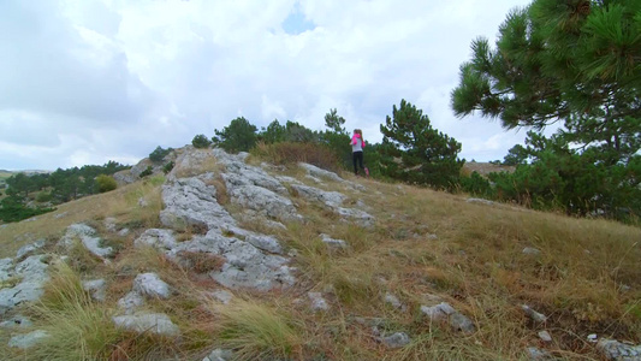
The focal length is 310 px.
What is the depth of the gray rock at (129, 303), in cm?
251.8
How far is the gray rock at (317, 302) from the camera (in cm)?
260.5
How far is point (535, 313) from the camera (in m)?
2.391
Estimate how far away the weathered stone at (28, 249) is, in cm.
382.6
